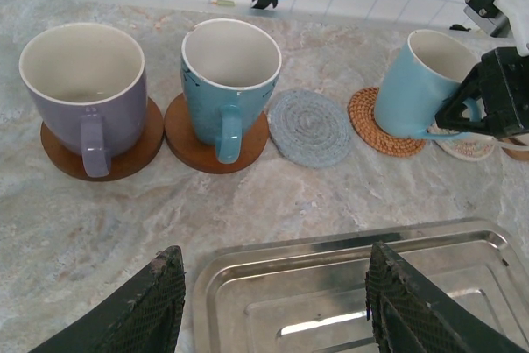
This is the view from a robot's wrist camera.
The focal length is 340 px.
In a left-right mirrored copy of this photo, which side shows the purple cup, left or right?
right
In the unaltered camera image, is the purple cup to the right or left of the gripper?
left
